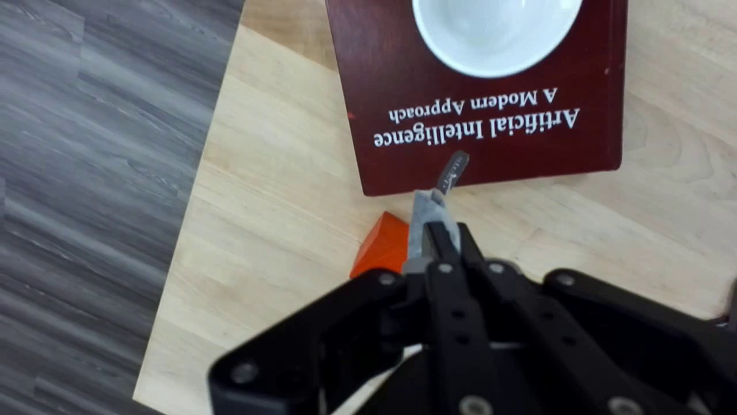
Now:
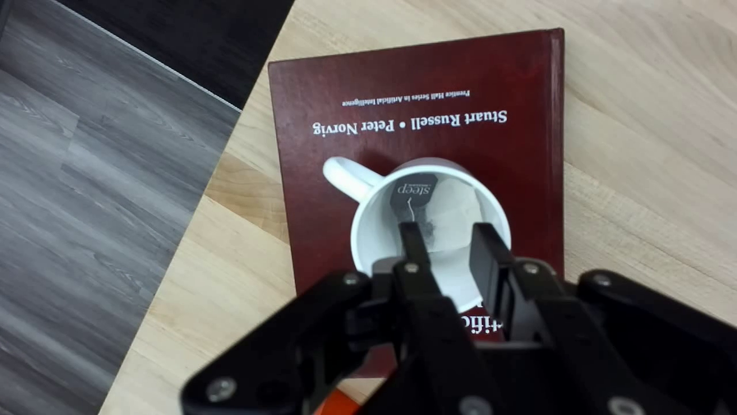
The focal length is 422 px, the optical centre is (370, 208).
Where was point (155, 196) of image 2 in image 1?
[176, 97]
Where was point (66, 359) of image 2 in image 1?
[122, 262]
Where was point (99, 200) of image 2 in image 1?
[122, 107]
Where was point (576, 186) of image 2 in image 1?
out of view
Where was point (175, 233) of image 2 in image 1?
[201, 133]
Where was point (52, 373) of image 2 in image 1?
[112, 275]
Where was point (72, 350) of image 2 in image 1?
[126, 253]
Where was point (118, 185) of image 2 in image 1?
[137, 90]
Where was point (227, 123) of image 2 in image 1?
[236, 10]
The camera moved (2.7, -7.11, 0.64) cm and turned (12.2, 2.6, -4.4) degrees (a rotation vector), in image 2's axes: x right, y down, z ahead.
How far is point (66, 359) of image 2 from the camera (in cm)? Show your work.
Same point in image 1: (122, 262)
Lens distortion: small
Corrected for the turn = (122, 262) rotated by (-12.2, -2.6, 4.4) degrees = (75, 338)
Parallax in y = 338 − 359 = -21 px
Pixels from centre = 338 − 208 = 130 px
Depth = (focal length × move down − pixels from centre × move ahead) / parallax = (422 × (-7.11) − 130 × 0.64) / (-21) = (-3000.42 − 83.2) / (-21) = -3083.62 / (-21) = 146.8 cm
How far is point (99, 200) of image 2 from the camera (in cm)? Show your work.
Same point in image 1: (122, 107)
Lens distortion: small
Corrected for the turn = (122, 107) rotated by (-12.2, -2.6, 4.4) degrees = (109, 178)
Parallax in y = 178 − 200 = -22 px
Pixels from centre = 178 − 208 = -30 px
Depth = (focal length × move down − pixels from centre × move ahead) / parallax = (422 × (-7.11) − (-30) × 0.64) / (-22) = (-3000.42 − (-19.2)) / (-22) = -2981.22 / (-22) = 135.5 cm
